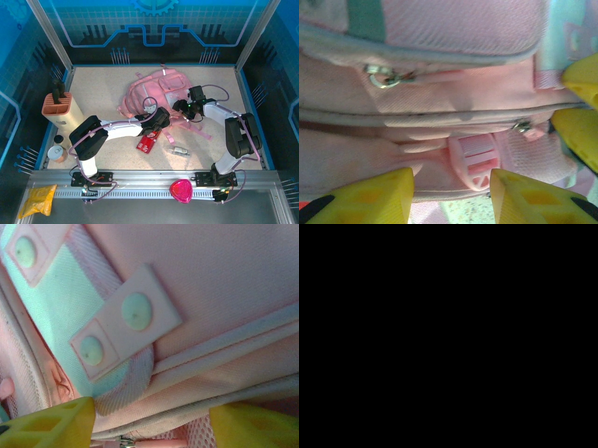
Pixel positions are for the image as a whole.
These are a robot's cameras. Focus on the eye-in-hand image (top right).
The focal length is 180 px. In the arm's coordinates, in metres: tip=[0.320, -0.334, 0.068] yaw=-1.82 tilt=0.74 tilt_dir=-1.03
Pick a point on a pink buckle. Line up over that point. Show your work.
Pink buckle: at (473, 160)
Going straight down, the gripper lands at: (442, 173)
Gap right in the picture ~ 0.015 m
Gap up in the picture ~ 0.008 m
Picture right, in the arm's axes = (cos(yaw), sin(yaw)) = (cos(-1.82), sin(-1.82)) = (-0.247, -0.969)
Picture up, in the arm's axes = (-sin(yaw), cos(yaw)) = (0.969, -0.247)
Move = gap right * picture right + gap up * picture up = 0.015 * (-0.247, -0.969) + 0.008 * (0.969, -0.247) = (0.004, -0.017) m
Target = tip + move = (0.320, -0.334) + (0.004, -0.017) = (0.324, -0.351) m
Length of the move = sqrt(0.004**2 + (-0.017)**2) = 0.017 m
Already lined up (within 0.02 m)? 0.017 < 0.02, so yes
